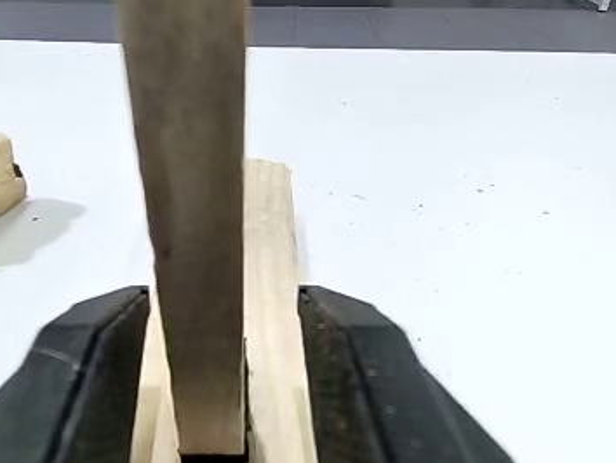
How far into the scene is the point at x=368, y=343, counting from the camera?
about 7.5 cm
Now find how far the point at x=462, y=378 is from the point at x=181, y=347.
about 7.8 cm
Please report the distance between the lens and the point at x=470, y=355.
about 13.7 cm
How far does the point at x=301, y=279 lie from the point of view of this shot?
about 15.6 cm
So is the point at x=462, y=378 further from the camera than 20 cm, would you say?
nope
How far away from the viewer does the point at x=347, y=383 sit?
about 7.1 cm
